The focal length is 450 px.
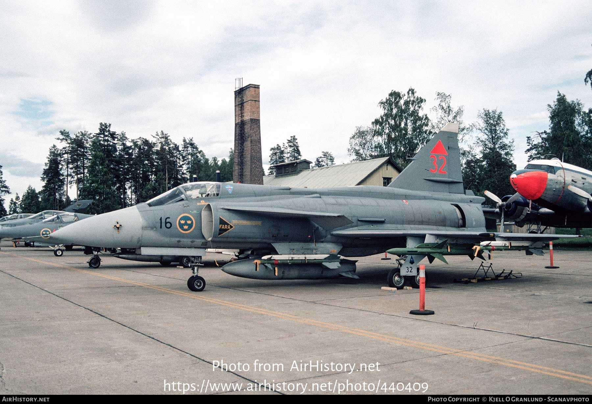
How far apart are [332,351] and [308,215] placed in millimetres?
5956

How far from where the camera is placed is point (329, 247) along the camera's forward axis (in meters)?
11.9

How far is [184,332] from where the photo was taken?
6.38 m

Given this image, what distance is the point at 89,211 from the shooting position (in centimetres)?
5038

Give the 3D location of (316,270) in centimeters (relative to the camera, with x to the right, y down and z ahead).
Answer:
(53, 176, 1144)

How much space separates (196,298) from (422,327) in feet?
16.1

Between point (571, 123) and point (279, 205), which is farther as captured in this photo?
point (571, 123)

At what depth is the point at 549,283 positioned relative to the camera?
12.0 meters

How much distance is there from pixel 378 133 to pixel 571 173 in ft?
109

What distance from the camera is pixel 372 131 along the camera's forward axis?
53312 mm

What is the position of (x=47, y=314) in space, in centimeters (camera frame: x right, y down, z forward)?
(-427, 194, 767)

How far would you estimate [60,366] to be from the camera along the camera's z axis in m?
4.68

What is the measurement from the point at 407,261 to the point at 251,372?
7399 millimetres

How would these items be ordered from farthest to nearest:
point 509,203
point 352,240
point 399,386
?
1. point 509,203
2. point 352,240
3. point 399,386

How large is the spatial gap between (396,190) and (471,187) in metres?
37.9

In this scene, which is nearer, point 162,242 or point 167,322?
point 167,322

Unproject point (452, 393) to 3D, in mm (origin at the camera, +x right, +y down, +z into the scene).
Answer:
(1359, 1672, 3889)

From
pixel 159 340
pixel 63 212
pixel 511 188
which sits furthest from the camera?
pixel 511 188

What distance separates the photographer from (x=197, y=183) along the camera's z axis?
37.6ft

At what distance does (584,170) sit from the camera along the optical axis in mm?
18828

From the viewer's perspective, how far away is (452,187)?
49.6 feet

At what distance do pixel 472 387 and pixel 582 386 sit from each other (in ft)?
3.32

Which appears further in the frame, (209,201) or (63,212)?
(63,212)
